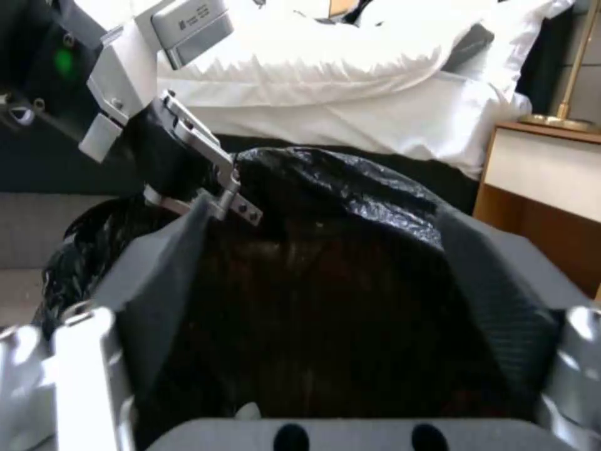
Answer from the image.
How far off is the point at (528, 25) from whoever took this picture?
Somewhere near 103.9 cm.
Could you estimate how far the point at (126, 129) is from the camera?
About 17.5 cm from the camera.
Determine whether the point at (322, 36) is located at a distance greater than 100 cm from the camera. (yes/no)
no
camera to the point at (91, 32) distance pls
15.3 cm, roughly.
